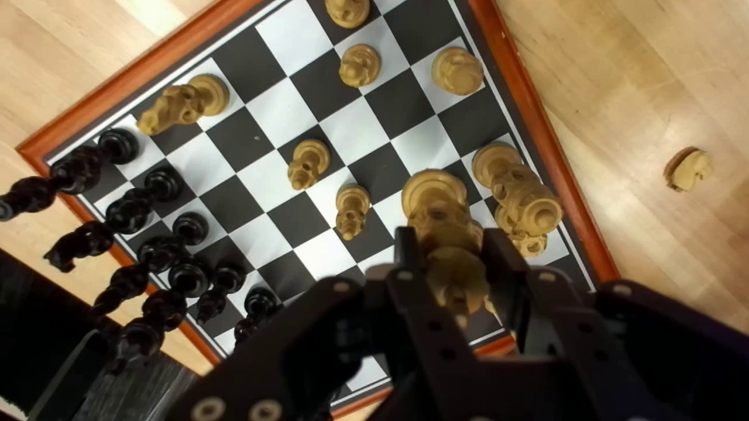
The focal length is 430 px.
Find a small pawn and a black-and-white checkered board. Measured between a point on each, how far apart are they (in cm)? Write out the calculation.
Small pawn: pixel (352, 199), depth ≈ 33.1 cm
Black-and-white checkered board: pixel (399, 127), depth ≈ 32.2 cm
Difference across the image ≈ 6.4 cm
Depth difference = 33.1 − 32.2 = 0.9 cm
Distance = √(difference across the image² + depth difference²) = √(6.4² + 0.9²) = 6.5 cm
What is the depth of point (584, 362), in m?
0.085
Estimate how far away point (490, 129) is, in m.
0.319
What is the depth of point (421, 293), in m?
0.118
